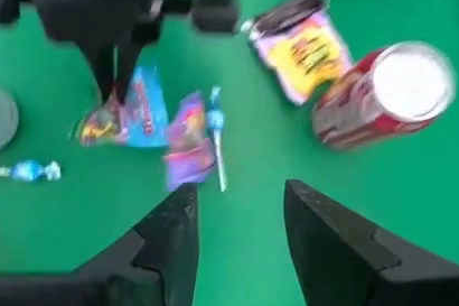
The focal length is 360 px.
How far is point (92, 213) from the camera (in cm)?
34.4
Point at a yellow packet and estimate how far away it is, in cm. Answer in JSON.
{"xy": [301, 47], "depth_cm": 34.5}
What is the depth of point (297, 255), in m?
0.093
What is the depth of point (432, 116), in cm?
23.5
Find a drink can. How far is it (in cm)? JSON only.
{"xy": [387, 92], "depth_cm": 23.8}
